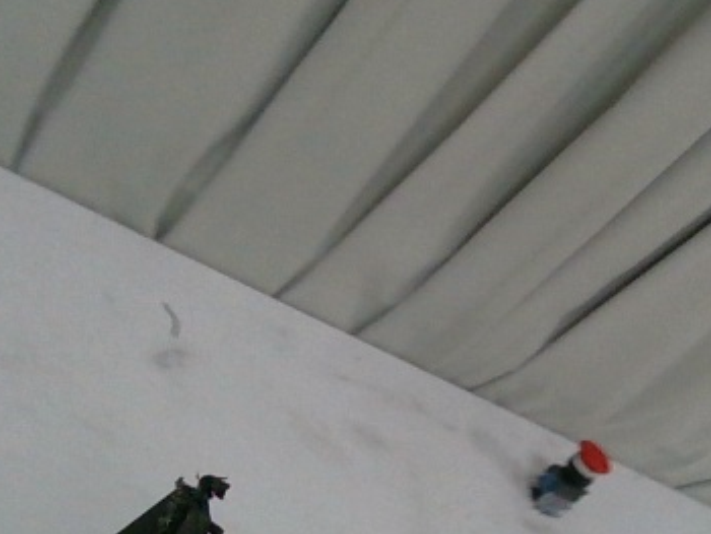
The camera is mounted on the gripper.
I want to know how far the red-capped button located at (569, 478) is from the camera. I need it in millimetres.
697
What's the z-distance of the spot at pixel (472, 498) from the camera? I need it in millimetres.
676
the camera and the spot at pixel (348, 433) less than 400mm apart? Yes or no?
No.
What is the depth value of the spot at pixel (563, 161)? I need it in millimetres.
608
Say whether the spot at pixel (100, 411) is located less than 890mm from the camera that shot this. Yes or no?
Yes.
